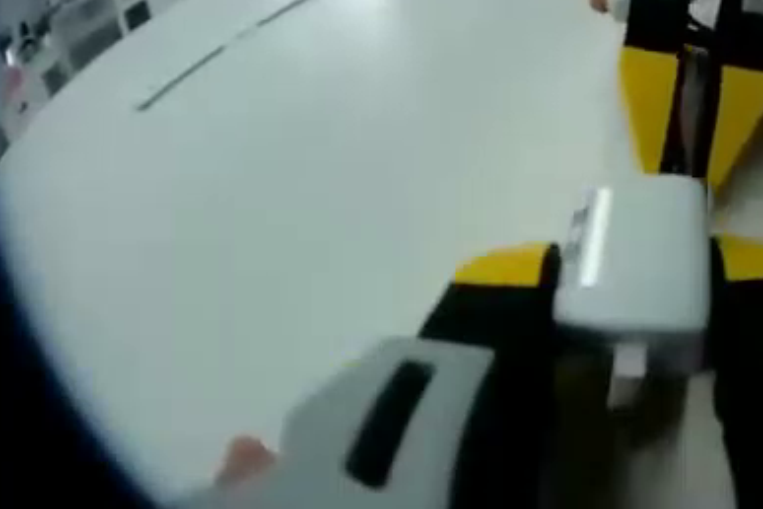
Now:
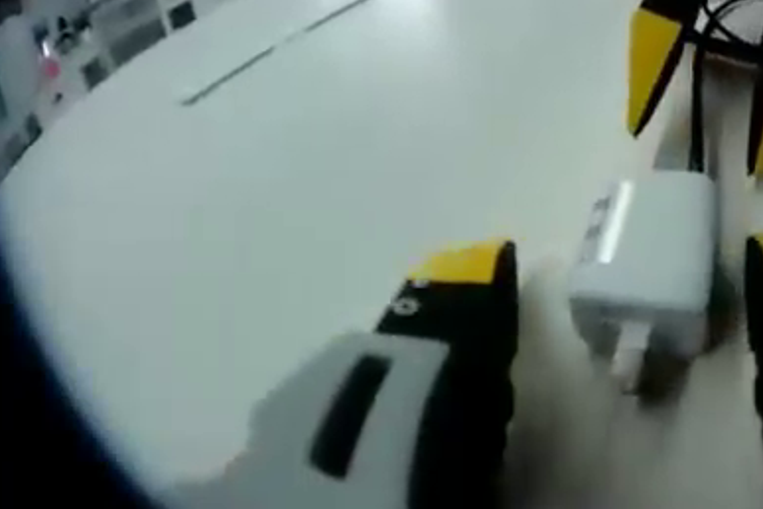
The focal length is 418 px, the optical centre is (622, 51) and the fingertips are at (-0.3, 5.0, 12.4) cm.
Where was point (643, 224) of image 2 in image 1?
[628, 238]
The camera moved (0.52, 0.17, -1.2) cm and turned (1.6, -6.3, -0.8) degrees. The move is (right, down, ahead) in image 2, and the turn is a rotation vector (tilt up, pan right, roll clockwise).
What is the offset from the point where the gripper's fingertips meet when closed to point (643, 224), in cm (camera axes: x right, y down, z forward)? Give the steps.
In image 1: (628, 238)
Lens distortion: small
Corrected for the turn = (628, 238) rotated by (-1.6, 6.3, 0.8) degrees = (672, 254)
Shift in y = 254 - 224 = 30 px
Pixels from centre = 254 - 51 = 203 px
Depth = (focal length * move down - pixels from centre * move ahead) / shift = (418 * 0.17 - 203 * (-1.2)) / 30 = (71.06 - (-243.6)) / 30 = 314.66 / 30 = 10.5 cm
Right of the camera: about 0.6 cm
Down from the camera: about 4.6 cm
Offset = (right, down, depth) - fingertips = (0.6, 4.6, 10.5) - (-0.3, 5.0, 12.4) = (0.9, -0.4, -1.9) cm
If I closed now, would that point be between the fingertips? yes
